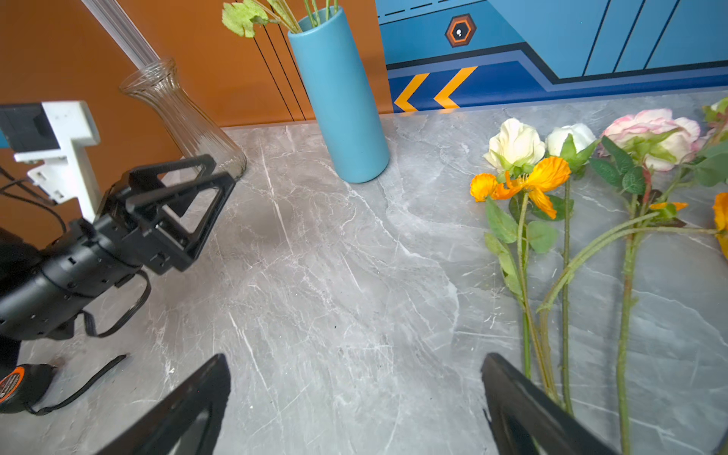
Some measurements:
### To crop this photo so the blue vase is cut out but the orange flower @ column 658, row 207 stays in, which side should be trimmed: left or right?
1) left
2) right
1)

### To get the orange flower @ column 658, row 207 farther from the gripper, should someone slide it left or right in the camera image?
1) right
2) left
1)

